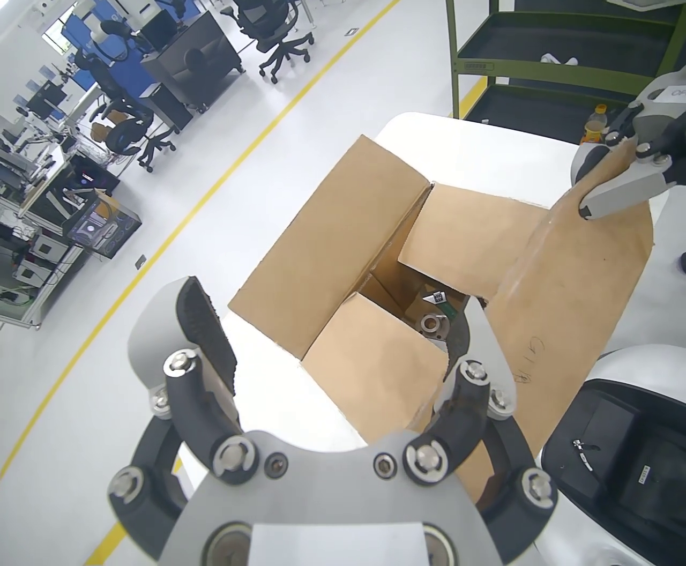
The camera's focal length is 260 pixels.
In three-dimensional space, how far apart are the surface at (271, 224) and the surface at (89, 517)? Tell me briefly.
Around 201 cm, point to point.

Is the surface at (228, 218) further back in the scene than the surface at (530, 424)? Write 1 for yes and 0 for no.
1

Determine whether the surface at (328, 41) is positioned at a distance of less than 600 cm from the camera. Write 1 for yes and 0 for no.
1

